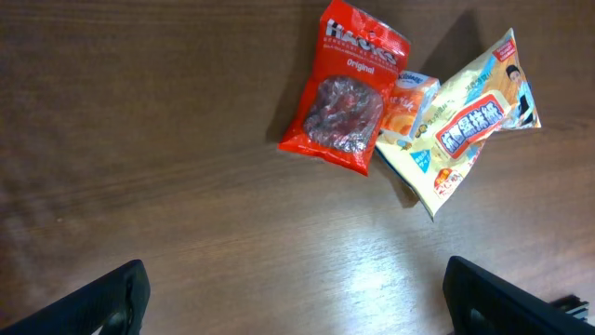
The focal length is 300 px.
Tool tip moves 30 inches along its heading. Still short of the red snack bag at (363, 50) afterwards? Answer in JSON. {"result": false}
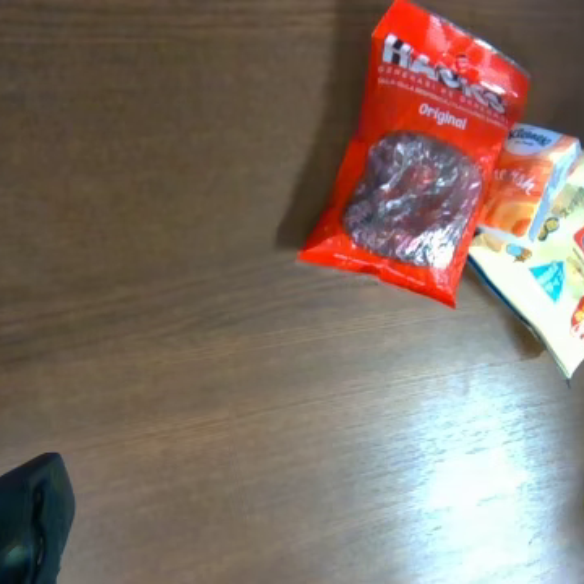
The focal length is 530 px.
Tool tip moves 7 inches along its heading. Still short of the red snack bag at (446, 88) afterwards? Answer in JSON. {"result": true}
